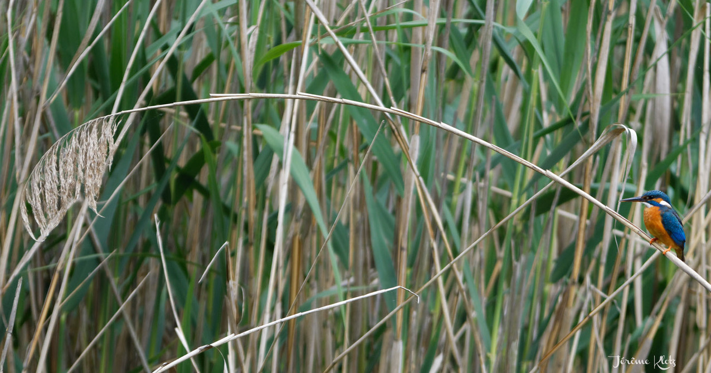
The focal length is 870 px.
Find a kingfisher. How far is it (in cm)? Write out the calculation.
Location: (662, 221)
Endpoints: (646, 192), (683, 260)
Span in pixels = √((683 − 646)² + (260 − 192)²) = 77 px
Physical span ≈ 14.0 cm
Depth = focal length × physical span / span in pixels = 870 × 14.0 / 77 = 158.2 cm
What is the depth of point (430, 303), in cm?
178.7
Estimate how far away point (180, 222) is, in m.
1.928
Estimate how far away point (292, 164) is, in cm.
150.1
